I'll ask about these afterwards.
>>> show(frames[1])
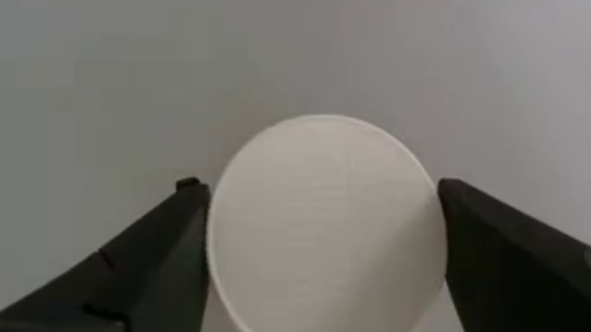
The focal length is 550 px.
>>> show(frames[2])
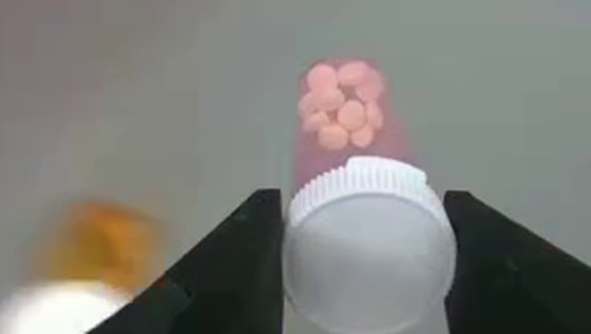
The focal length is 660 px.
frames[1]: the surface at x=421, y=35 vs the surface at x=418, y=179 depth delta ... 9 cm.
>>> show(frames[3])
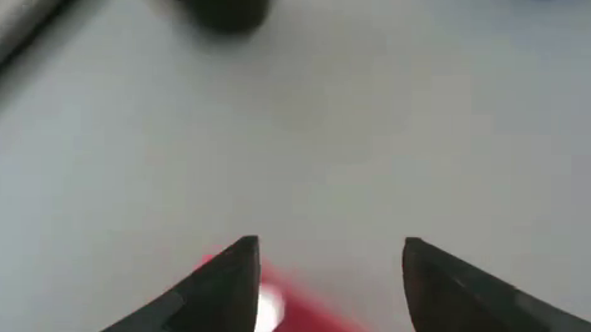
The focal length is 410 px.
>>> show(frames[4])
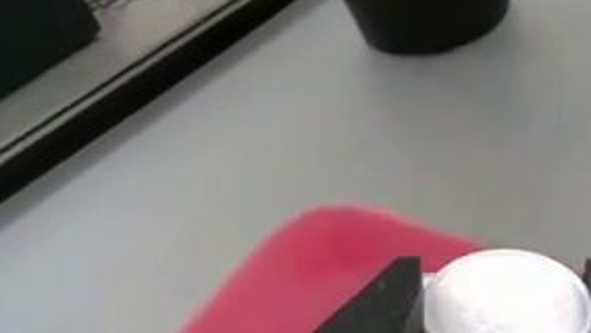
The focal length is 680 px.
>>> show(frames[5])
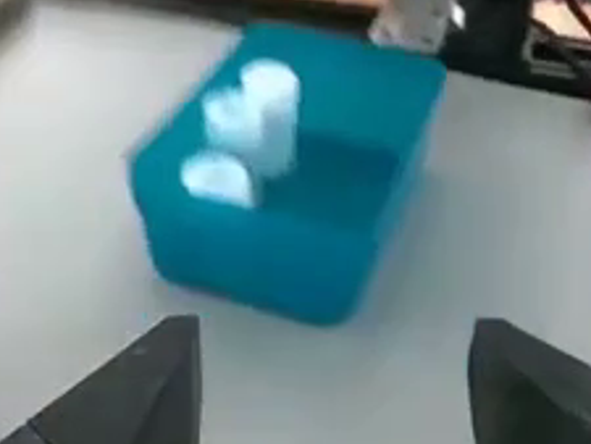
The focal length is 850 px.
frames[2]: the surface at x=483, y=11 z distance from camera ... 25 cm.
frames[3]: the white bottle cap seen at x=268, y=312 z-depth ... 21 cm.
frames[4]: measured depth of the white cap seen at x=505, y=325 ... 9 cm.
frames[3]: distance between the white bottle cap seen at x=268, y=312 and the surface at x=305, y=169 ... 12 cm.
